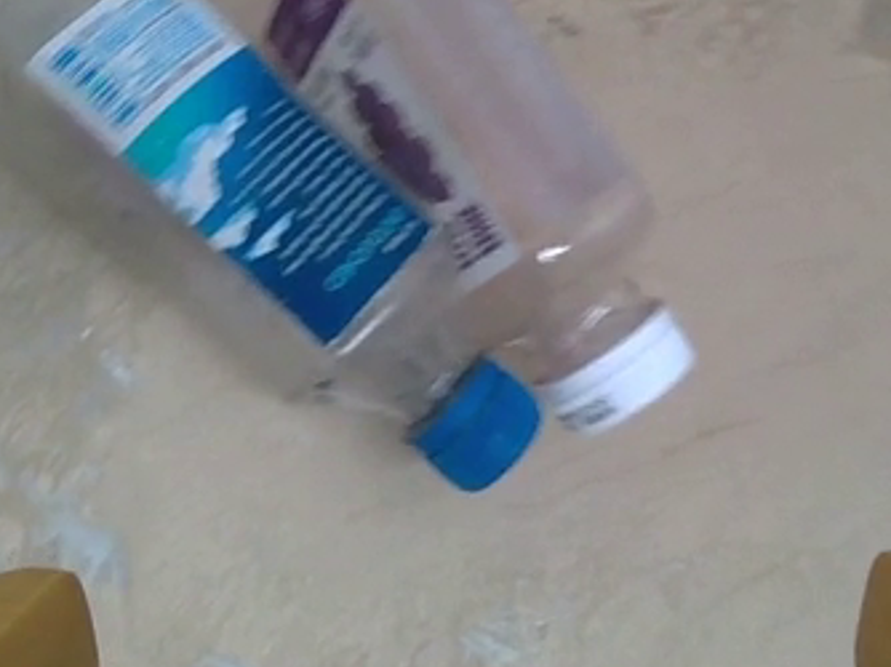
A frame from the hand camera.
Not the length, the width: how wide is the colourful label near (153, 73)?
4 centimetres
Could you work out the distance between the colourful label near (153, 73) and the white cap near (649, 364)?
14 centimetres
Quick question, how long is the colourful label near (153, 73)?
9 centimetres
